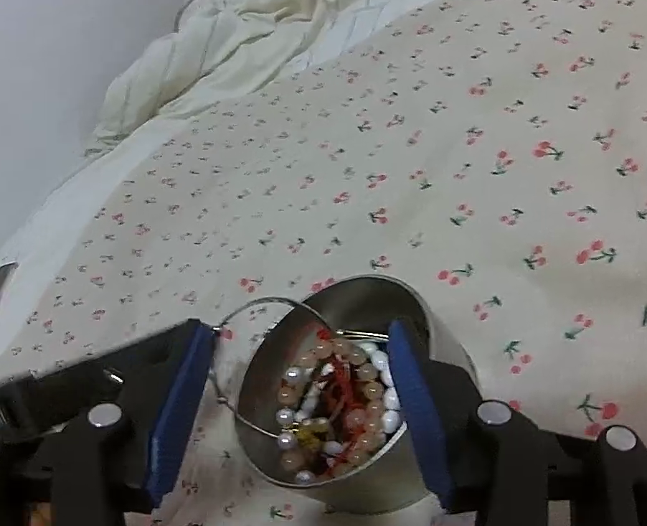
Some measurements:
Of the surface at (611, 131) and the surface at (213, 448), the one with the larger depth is the surface at (213, 448).
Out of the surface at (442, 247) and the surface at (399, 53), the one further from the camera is the surface at (399, 53).
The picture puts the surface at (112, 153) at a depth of 60.5 centimeters.
